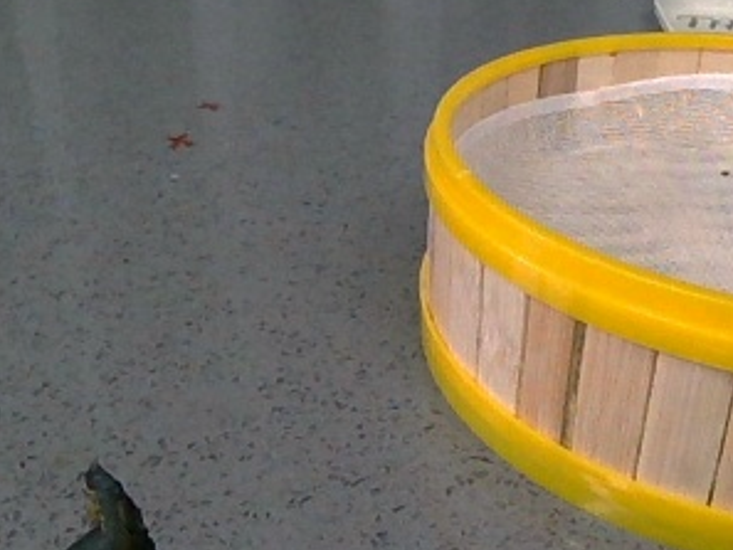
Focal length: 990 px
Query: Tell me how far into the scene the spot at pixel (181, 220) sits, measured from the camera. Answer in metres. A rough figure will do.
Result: Approximately 0.38 m.
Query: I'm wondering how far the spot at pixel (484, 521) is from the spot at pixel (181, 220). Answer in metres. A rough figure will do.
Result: The distance is about 0.19 m.
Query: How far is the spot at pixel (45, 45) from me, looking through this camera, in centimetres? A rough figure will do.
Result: That's 59 cm.
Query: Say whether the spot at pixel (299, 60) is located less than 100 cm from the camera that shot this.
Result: yes
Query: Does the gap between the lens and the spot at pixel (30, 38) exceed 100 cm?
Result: no
